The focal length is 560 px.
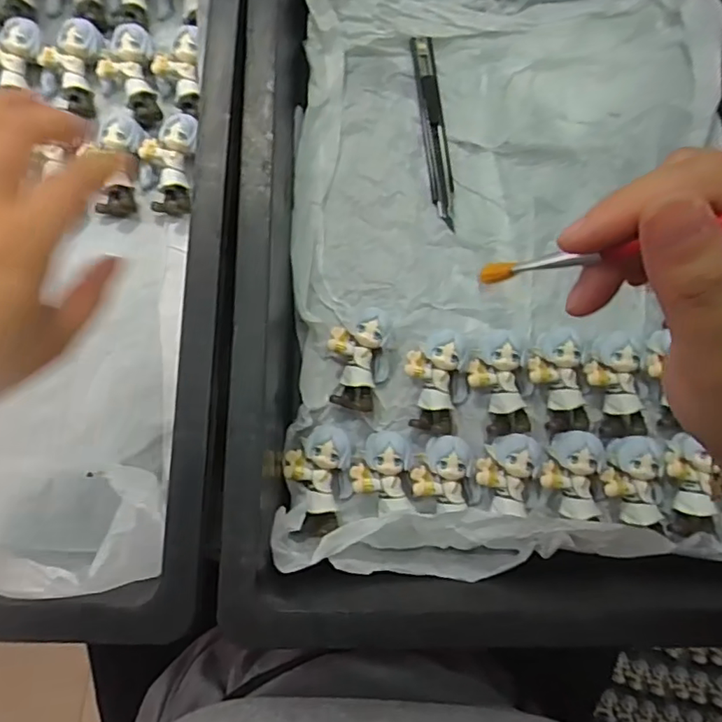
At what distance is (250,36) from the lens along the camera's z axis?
0.296 m

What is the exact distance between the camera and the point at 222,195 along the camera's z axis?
0.924 ft

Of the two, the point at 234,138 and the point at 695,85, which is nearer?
the point at 234,138

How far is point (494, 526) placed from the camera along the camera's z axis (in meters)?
0.290

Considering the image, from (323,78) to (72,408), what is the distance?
0.872ft

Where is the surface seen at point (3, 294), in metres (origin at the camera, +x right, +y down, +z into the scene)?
(-0.131, -0.024, 0.203)

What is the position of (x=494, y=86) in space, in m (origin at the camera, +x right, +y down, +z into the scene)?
(0.093, -0.190, 0.385)

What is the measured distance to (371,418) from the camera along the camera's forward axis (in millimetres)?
348

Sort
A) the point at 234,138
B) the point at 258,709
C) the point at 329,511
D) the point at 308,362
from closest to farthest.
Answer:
the point at 258,709 < the point at 234,138 < the point at 329,511 < the point at 308,362

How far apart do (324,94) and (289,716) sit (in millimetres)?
354

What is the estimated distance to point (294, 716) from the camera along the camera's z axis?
0.229 meters

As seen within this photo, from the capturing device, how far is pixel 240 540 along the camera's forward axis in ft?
0.832

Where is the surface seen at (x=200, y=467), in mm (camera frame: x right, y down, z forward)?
(-75, 50, 262)

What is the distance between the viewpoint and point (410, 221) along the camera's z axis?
0.369 m

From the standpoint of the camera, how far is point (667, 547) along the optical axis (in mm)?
293

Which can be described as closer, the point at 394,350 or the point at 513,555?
the point at 513,555

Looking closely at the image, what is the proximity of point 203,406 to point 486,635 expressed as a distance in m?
0.167

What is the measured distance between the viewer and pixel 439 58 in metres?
0.387

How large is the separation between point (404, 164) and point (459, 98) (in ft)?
0.206

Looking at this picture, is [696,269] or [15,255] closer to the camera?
[696,269]

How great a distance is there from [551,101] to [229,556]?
0.348 m

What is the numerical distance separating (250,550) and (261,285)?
12.5cm

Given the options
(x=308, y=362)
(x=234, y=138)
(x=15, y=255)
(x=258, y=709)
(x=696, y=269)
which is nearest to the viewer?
(x=696, y=269)
